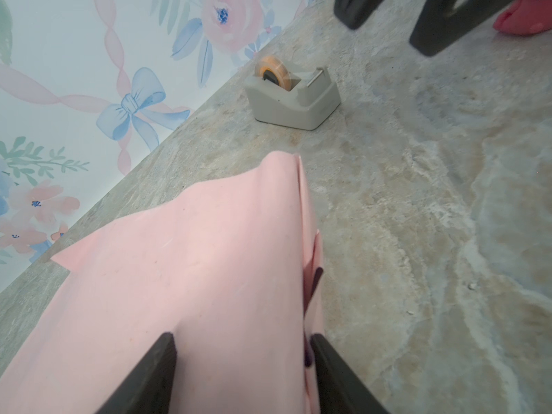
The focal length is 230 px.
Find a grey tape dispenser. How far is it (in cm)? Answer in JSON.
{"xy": [293, 100], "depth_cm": 25.5}
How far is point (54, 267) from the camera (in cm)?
37.1
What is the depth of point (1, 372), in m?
0.287
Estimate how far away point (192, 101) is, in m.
0.495
